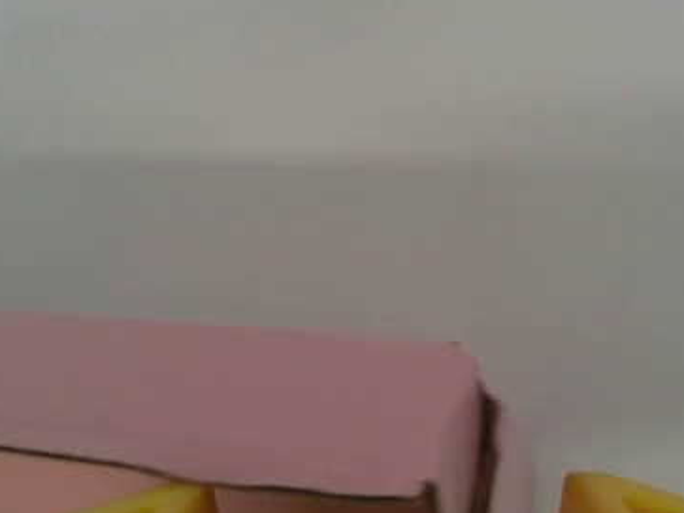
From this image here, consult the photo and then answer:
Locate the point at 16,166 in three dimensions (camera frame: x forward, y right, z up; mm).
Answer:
(282, -122, 34)

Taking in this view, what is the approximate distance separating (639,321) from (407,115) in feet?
0.32

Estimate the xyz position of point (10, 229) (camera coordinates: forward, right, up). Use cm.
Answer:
(27.5, -12.1, 1.0)

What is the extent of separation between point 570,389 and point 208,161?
14.1 centimetres

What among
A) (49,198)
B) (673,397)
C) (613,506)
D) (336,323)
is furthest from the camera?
(49,198)

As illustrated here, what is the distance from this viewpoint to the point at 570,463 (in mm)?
196

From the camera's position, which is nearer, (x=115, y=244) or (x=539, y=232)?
(x=539, y=232)

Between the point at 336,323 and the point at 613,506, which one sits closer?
the point at 613,506

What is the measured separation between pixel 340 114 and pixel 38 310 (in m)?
0.12

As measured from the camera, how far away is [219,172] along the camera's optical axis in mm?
254

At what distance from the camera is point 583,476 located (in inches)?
3.50

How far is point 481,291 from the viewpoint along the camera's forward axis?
0.707 ft

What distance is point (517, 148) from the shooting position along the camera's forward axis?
0.22 metres

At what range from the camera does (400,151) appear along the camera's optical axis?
0.772 ft

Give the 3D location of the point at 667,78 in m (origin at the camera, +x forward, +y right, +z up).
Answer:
(0.215, 0.099, 0.054)

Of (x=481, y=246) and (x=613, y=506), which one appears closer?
(x=613, y=506)

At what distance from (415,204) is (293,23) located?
3.32 inches

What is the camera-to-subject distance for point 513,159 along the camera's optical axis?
223mm

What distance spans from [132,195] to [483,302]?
129 millimetres

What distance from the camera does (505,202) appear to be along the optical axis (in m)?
0.22

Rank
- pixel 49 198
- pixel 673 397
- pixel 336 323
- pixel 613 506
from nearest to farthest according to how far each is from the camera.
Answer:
1. pixel 613 506
2. pixel 673 397
3. pixel 336 323
4. pixel 49 198

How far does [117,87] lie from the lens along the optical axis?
0.28 metres

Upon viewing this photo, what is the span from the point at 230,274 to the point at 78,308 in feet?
0.19
